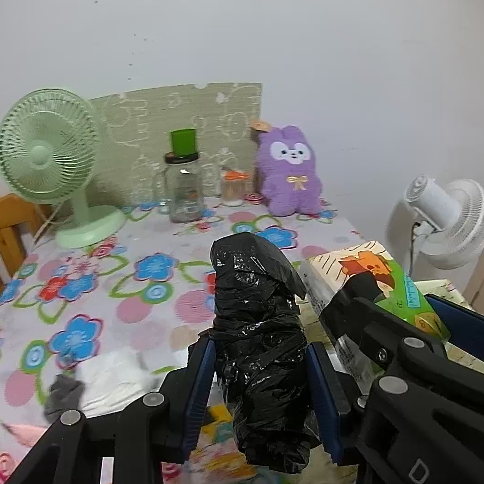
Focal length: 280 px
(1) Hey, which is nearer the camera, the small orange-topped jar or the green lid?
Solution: green lid
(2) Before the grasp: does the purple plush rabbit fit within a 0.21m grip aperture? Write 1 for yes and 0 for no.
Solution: 1
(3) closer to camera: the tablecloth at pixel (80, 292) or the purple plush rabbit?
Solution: tablecloth
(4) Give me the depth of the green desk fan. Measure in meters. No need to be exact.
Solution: 0.34
